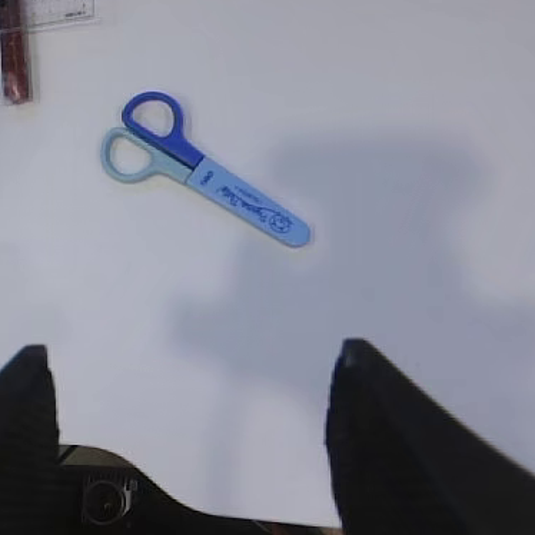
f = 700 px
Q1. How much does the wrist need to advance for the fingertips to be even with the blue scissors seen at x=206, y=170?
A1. Around 0.24 m.

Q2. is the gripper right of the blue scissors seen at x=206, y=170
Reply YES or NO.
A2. NO.

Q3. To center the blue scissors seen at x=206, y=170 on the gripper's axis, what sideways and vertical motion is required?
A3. Right 0.01 m, down 0.06 m.

